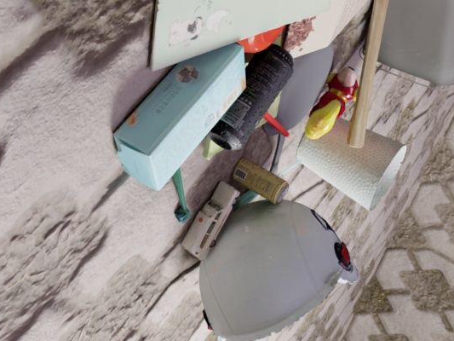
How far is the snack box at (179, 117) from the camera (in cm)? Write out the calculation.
Edge pixels: (236, 43), (128, 175)
Actual size ~ 18.5 cm
Apparent size = sqrt((236 - 128)**2 + (175 - 43)**2) = 171 px
Focal length ~ 780 px
Depth = focal length * actual size / apparent size = 780 * 18.5 / 171 = 84.4 cm
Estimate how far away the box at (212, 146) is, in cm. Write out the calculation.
Edge pixels: (272, 29), (221, 153)
Actual size ~ 17.8 cm
Apparent size = sqrt((272 - 221)**2 + (153 - 29)**2) = 134 px
Depth = focal length * actual size / apparent size = 780 * 17.8 / 134 = 103.6 cm
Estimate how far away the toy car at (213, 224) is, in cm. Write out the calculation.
Edge pixels: (229, 184), (191, 255)
Actual size ~ 11.5 cm
Apparent size = sqrt((229 - 191)**2 + (255 - 184)**2) = 81 px
Depth = focal length * actual size / apparent size = 780 * 11.5 / 81 = 110.7 cm
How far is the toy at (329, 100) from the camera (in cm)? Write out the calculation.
Edge pixels: (352, 69), (311, 140)
Actual size ~ 13.8 cm
Apparent size = sqrt((352 - 311)**2 + (140 - 69)**2) = 82 px
Depth = focal length * actual size / apparent size = 780 * 13.8 / 82 = 131.3 cm
